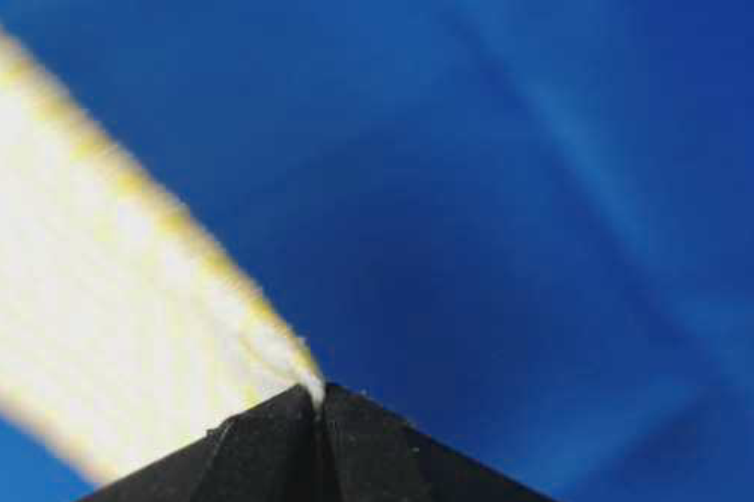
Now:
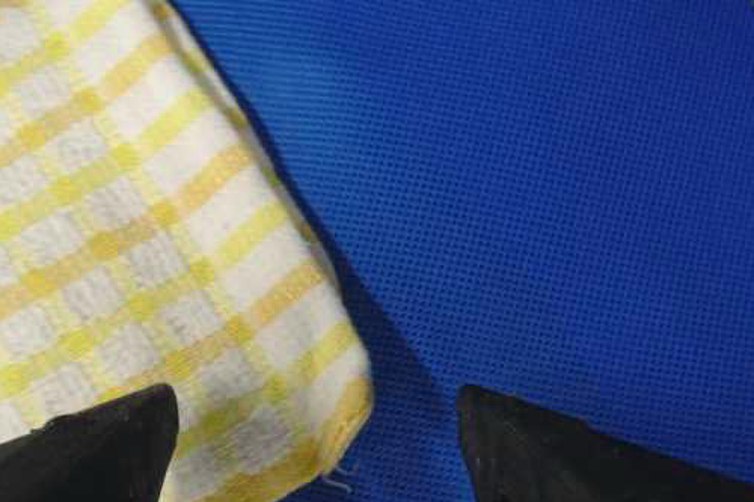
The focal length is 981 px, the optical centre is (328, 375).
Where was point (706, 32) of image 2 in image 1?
out of view
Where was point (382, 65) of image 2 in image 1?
out of view
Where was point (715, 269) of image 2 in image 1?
out of view
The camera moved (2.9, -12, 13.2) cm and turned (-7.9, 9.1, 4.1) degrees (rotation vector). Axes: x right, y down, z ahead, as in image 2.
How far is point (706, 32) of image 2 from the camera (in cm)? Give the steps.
In image 1: out of view, so can't triangulate
Depth by eye ≈ 19.8 cm
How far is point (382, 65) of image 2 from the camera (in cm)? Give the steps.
In image 1: out of view, so can't triangulate
Depth by eye ≈ 19.6 cm
